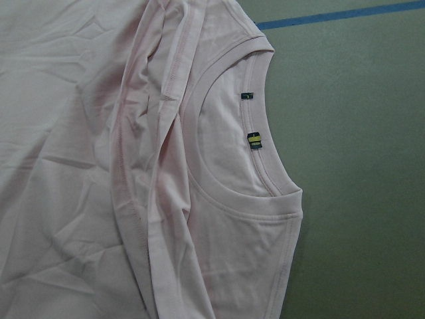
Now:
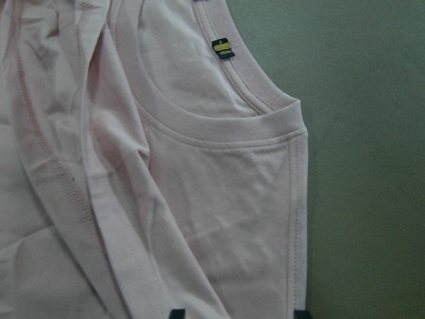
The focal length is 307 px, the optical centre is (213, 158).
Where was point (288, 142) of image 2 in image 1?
[286, 220]
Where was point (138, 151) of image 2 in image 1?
[182, 209]
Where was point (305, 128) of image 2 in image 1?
[301, 212]
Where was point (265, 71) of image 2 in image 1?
[282, 162]
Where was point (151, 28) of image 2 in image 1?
[208, 116]
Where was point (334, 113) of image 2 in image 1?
[327, 205]
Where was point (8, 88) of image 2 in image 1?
[111, 150]
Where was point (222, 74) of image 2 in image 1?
[250, 160]
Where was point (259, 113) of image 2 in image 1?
[270, 194]
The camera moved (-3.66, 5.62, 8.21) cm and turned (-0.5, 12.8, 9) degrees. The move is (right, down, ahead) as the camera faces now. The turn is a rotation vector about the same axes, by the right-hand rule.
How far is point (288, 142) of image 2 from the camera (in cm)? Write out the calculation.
Match in image 1: (286, 220)
Lens distortion: small
Corrected for the turn = (286, 220) rotated by (0.5, -12.8, -9) degrees = (225, 209)
Disparity in y = 209 - 142 = 67 px
Pixels from centre = 209 - 158 = 51 px
Depth = (focal length × move down - pixels from centre × move ahead) / disparity = (307 × 5.62 - 51 × 8.21) / 67 = (1725.34 - 418.71) / 67 = 1306.63 / 67 = 19.5 cm
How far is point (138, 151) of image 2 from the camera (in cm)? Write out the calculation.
Match in image 1: (182, 209)
Lens distortion: small
Corrected for the turn = (182, 209) rotated by (0.5, -12.8, -9) degrees = (119, 219)
Disparity in y = 219 - 151 = 68 px
Pixels from centre = 219 - 158 = 61 px
Depth = (focal length × move down - pixels from centre × move ahead) / disparity = (307 × 5.62 - 61 × 8.21) / 68 = (1725.34 - 500.81) / 68 = 1224.53 / 68 = 18.0 cm
